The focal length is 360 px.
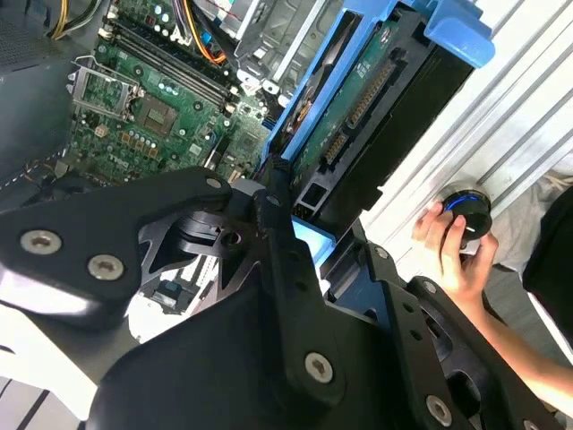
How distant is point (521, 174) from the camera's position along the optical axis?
0.450 meters

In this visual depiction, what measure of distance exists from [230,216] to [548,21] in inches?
16.90

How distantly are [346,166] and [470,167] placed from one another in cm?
39.6

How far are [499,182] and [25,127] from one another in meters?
0.552

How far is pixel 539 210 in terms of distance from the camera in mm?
680

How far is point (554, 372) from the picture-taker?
557 mm

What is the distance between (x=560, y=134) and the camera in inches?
16.51

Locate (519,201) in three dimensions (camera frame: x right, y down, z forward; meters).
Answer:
(0.454, -0.024, 0.680)

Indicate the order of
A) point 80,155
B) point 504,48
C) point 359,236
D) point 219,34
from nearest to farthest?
point 359,236, point 219,34, point 504,48, point 80,155

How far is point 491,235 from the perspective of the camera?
0.451m

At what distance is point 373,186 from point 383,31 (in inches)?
1.99

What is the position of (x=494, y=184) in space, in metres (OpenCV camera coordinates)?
(0.273, -0.038, 0.459)

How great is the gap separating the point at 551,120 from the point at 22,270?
1.693 ft

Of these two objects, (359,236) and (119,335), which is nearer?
(119,335)

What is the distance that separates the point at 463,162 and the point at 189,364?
0.466 m

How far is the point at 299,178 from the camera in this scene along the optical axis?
0.136m

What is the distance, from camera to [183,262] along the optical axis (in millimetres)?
108

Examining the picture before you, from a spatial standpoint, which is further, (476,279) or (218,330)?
(476,279)

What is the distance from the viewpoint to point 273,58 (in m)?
0.357

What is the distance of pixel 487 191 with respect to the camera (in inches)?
18.31

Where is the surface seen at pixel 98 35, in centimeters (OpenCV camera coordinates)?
(-20.2, -19.3, 38.2)

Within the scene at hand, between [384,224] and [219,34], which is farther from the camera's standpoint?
[384,224]

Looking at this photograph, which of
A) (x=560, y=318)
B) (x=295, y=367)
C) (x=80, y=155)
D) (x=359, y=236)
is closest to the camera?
(x=295, y=367)
